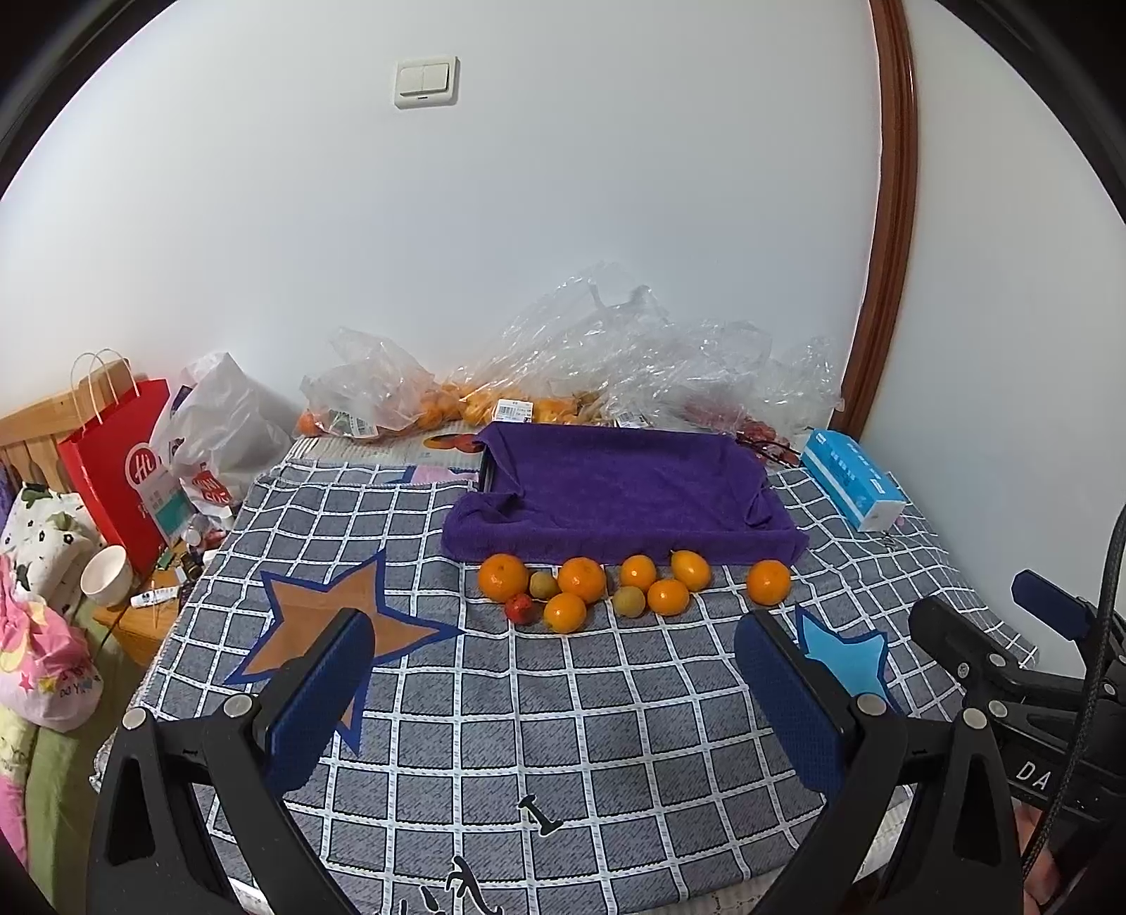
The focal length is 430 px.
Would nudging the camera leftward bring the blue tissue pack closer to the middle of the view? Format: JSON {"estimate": "no"}
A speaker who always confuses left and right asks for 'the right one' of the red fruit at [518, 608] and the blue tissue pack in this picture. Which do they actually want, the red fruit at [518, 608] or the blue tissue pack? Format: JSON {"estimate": "the red fruit"}
